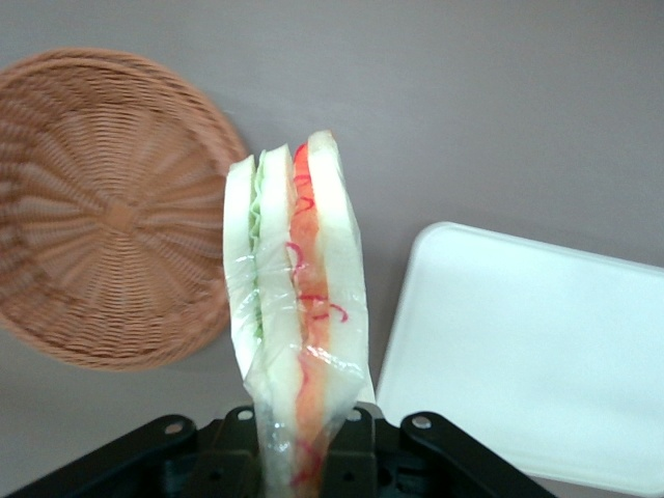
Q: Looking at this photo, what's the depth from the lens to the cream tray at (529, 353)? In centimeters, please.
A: 44.9 centimeters from the camera.
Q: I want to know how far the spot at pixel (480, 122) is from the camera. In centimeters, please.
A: The depth is 40.6 centimeters.
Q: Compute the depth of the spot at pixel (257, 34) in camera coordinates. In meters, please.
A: Its depth is about 0.387 meters.
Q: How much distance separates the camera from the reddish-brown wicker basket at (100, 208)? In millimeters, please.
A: I'd say 400 millimeters.
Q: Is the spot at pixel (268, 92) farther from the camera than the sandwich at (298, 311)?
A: yes
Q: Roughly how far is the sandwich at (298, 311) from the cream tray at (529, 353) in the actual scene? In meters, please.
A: Estimated: 0.407 meters.
